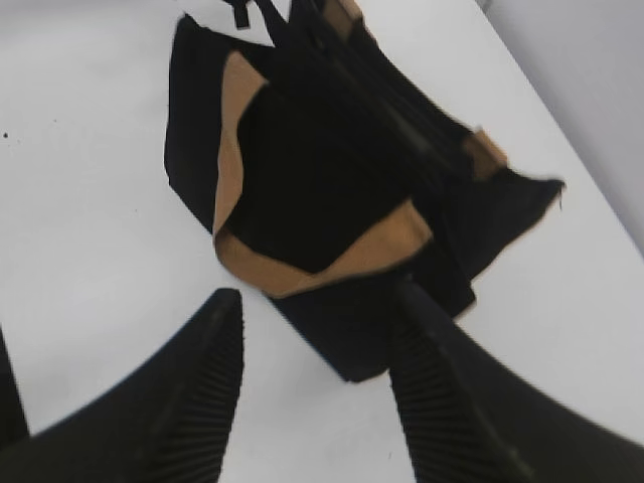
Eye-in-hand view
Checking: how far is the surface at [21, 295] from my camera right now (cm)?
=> 39.1 cm.
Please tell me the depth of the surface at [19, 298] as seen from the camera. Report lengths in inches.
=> 15.3 in.
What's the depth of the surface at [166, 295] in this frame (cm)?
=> 41.0 cm.
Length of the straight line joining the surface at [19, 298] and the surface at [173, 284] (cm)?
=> 11.5 cm.
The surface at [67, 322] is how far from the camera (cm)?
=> 39.0 cm.
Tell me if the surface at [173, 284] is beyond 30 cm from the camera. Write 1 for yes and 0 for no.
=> 1
